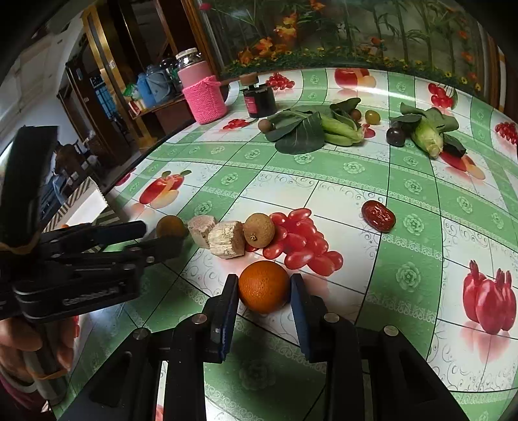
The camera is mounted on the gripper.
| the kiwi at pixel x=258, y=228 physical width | 1 in |
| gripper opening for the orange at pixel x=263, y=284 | 1 in |
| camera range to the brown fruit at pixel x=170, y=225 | 7 in |
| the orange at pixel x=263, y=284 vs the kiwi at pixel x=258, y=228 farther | the kiwi |
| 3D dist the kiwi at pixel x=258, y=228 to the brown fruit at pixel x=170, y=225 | 3 in |
